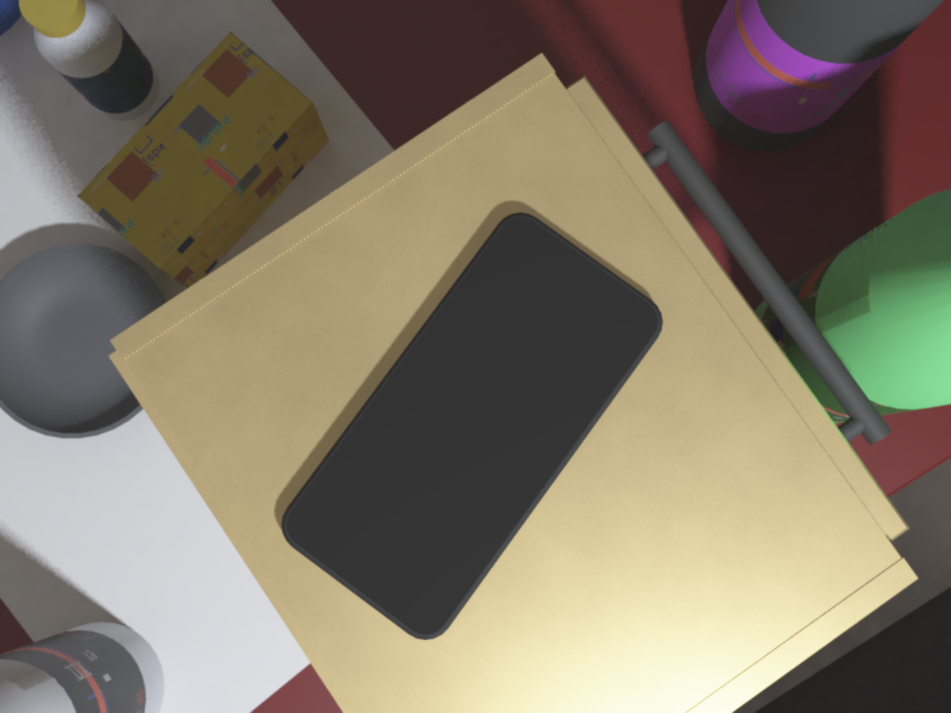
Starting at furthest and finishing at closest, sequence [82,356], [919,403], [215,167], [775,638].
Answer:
[82,356], [215,167], [919,403], [775,638]

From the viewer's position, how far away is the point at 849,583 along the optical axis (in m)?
0.421

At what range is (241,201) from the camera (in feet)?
2.228

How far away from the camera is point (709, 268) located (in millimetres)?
444

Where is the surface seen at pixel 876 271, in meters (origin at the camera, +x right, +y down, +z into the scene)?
(0.165, -0.035, 0.488)

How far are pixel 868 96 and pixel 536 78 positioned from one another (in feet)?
1.235

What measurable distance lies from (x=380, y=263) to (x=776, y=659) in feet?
0.656

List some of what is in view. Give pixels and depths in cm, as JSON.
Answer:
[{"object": "box", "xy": [208, 162], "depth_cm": 65.6}, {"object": "bottle", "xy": [94, 55], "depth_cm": 63.9}]

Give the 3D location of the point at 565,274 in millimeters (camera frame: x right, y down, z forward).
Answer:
(32, -29, 425)

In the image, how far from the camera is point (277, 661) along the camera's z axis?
27.54 inches

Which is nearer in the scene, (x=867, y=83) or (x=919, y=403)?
(x=919, y=403)

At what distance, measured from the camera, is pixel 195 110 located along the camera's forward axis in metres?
0.659

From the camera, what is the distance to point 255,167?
658mm

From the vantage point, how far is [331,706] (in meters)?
0.698

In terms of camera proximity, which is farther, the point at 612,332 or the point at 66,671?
the point at 66,671

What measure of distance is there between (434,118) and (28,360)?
0.287 m

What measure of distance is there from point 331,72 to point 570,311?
0.376 m

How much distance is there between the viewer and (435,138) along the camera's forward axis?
17.24 inches
